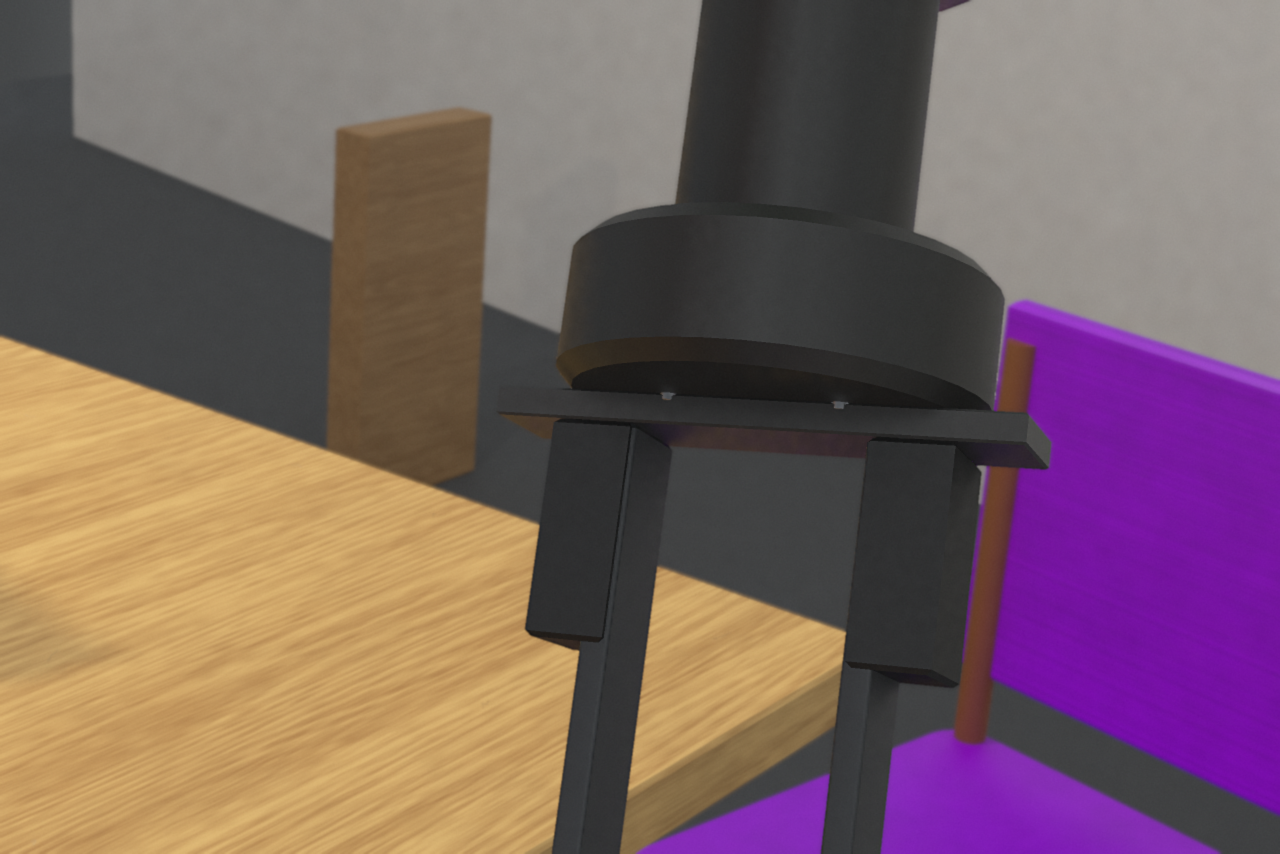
- the depth at the point at 748,211?
Options: 38.6 cm | 61.4 cm
- 38.6 cm
- What's the spatial distance between the point at 748,211 and the point at 432,338?
Options: 318.4 cm | 683.0 cm | 1464.9 cm | 148.4 cm
- 318.4 cm
- Estimate the real-world distance between the point at 604,797 and the point at 951,509.
Options: 2.3 cm | 8.6 cm | 4.5 cm
- 8.6 cm
